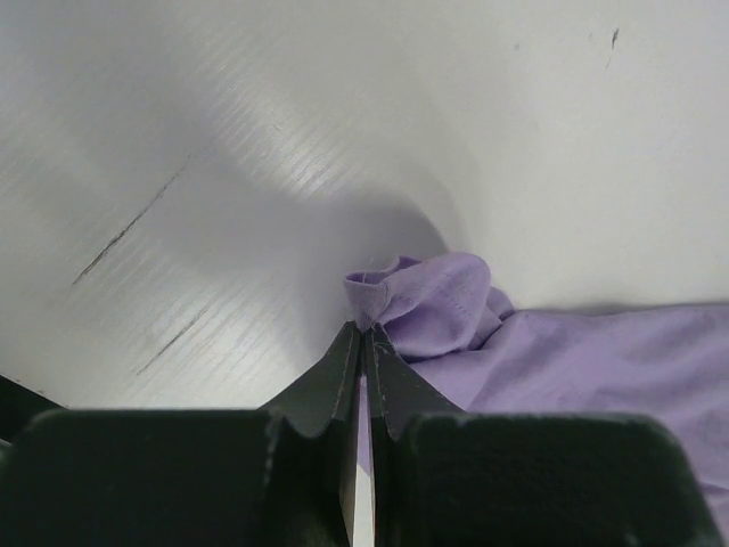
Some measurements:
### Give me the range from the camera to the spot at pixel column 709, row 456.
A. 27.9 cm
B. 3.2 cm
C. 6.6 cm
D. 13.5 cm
A.

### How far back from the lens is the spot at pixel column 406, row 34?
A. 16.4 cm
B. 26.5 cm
A.

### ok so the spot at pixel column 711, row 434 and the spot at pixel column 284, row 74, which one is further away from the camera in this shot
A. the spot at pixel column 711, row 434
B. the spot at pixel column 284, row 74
A.

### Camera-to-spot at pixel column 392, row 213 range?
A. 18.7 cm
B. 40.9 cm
A.

